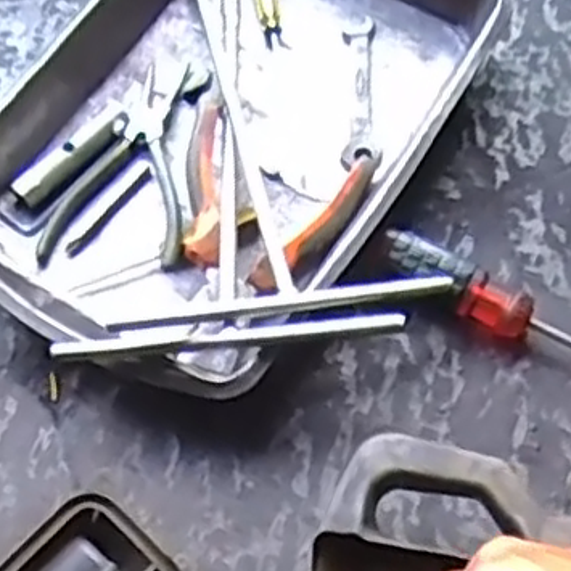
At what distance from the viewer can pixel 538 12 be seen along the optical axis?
0.669m

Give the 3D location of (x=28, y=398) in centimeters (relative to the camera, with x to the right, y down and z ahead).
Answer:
(-15.4, 6.8, 58.1)

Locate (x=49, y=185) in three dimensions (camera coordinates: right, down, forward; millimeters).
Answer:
(-151, -63, 628)

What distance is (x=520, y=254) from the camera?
59.5 cm

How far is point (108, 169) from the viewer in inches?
24.96

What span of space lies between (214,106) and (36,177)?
12.2 centimetres

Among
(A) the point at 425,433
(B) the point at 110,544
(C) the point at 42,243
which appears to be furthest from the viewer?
(C) the point at 42,243

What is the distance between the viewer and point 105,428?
57.0 centimetres

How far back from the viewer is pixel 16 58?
0.686 m

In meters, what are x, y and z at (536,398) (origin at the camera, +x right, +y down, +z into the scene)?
(0.146, 0.065, 0.558)

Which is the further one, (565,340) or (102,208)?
(102,208)

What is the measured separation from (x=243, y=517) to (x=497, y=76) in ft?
1.102

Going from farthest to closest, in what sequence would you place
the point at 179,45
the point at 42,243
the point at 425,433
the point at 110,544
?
1. the point at 179,45
2. the point at 42,243
3. the point at 425,433
4. the point at 110,544

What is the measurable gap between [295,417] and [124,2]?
0.310 meters

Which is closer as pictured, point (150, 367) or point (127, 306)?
point (150, 367)

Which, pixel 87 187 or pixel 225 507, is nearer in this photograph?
pixel 225 507

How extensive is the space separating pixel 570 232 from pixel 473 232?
5.9cm

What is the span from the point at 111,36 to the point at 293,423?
11.66 inches

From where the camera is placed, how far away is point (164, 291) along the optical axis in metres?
0.603

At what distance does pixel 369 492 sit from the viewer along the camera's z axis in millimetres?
464

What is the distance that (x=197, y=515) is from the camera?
21.35 inches

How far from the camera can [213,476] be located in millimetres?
551

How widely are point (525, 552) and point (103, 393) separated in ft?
1.076
